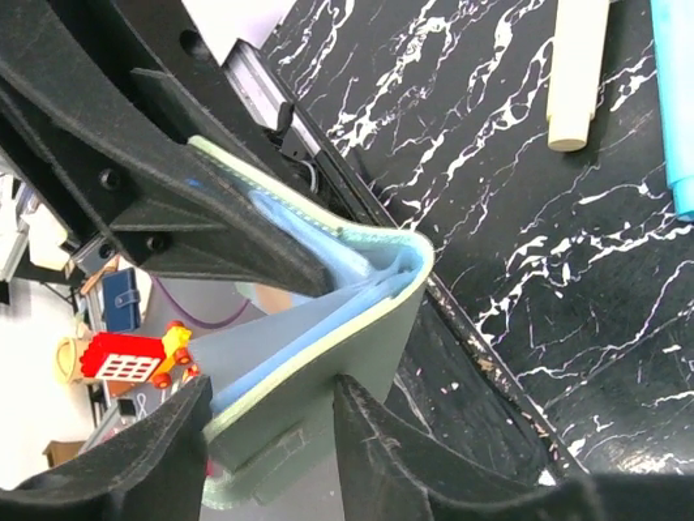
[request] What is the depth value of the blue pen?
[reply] 31.5 centimeters
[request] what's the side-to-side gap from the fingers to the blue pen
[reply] Right by 24.7 centimeters
